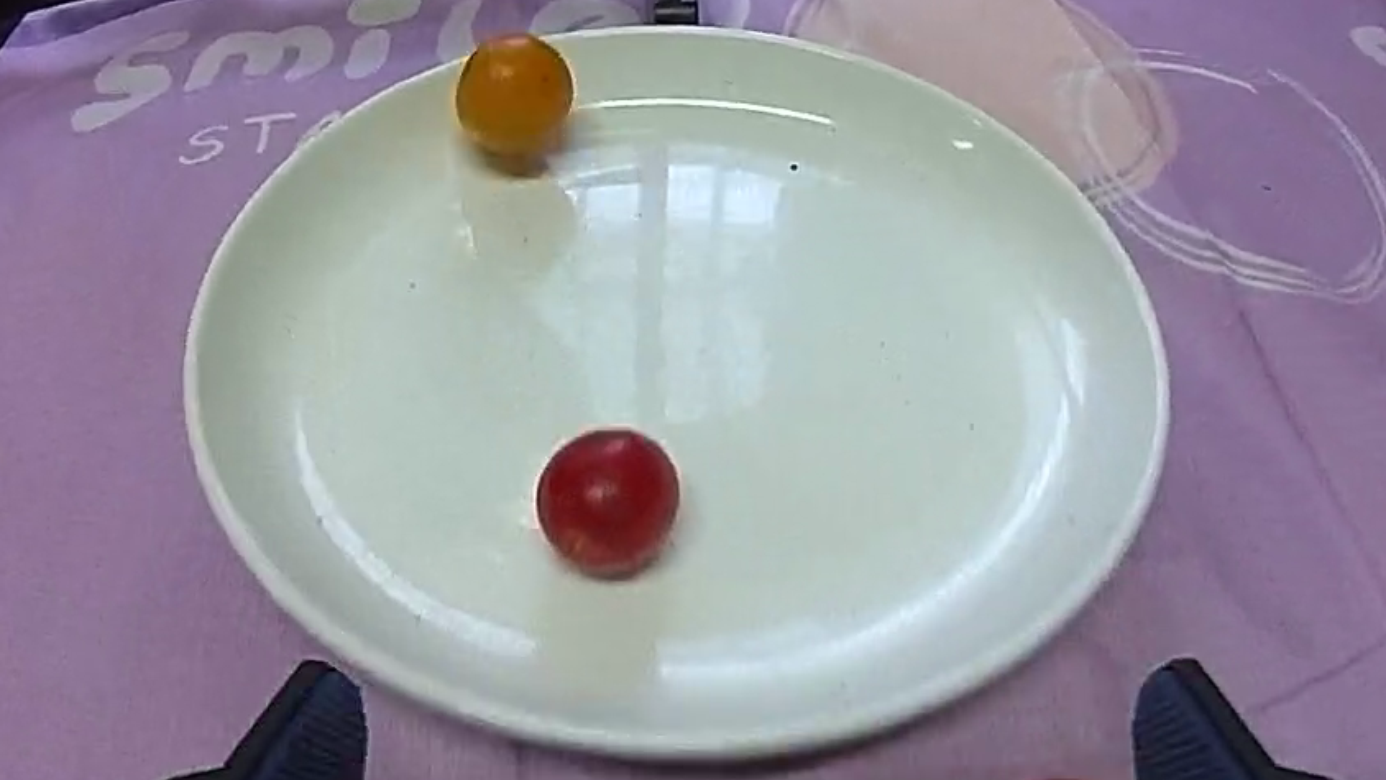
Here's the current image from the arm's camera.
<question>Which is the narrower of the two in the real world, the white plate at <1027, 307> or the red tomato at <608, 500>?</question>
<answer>the red tomato</answer>
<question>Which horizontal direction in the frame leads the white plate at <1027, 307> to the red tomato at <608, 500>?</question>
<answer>left</answer>
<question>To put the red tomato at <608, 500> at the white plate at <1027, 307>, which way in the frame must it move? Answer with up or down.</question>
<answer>up</answer>
